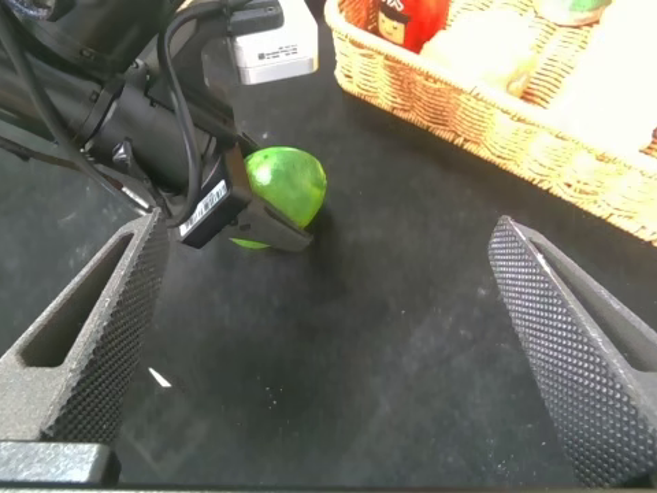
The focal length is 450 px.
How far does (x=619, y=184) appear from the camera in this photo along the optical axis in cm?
27.8

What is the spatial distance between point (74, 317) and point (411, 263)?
25.7 cm

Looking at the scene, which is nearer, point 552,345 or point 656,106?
point 552,345

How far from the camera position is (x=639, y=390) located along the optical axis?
0.078m

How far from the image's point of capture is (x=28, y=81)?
18.0cm

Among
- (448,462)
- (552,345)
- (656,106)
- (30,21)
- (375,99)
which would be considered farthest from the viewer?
(375,99)

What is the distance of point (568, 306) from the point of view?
0.095 m

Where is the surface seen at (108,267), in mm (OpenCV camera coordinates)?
(-51, 5, 100)

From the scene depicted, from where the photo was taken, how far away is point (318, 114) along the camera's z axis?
14.94 inches

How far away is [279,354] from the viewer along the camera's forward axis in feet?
1.006

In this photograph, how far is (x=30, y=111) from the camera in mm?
196

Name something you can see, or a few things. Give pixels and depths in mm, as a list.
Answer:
- round green fruit (285,192): 288 mm

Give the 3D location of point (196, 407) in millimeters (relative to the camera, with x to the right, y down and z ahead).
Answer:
(-91, 111, 300)

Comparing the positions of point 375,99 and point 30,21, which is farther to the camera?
point 375,99

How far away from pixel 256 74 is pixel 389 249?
0.161 metres

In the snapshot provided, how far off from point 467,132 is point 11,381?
0.319 meters

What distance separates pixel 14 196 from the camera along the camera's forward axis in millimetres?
391

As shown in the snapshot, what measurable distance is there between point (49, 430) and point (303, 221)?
9.60 inches
